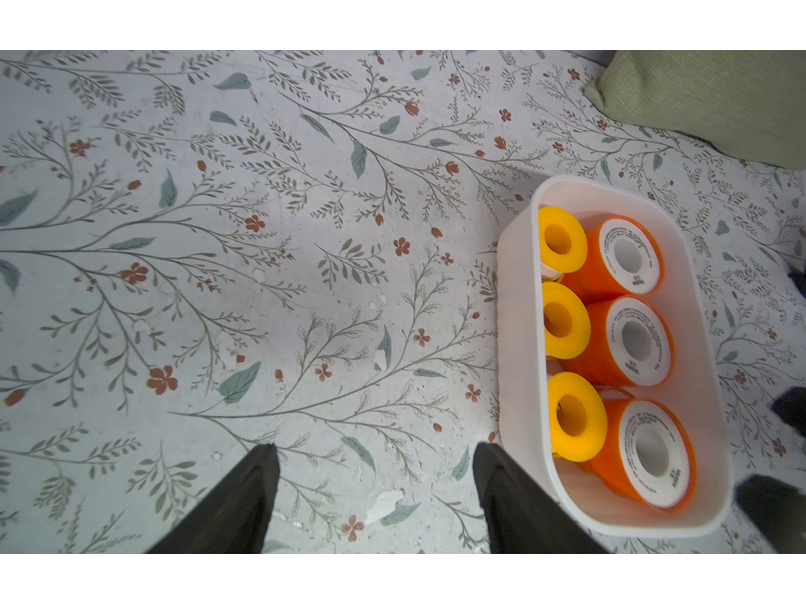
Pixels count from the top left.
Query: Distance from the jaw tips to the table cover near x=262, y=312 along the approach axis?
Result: Roughly 12.7 centimetres
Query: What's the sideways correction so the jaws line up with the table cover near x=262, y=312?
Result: 9.3 centimetres to the left
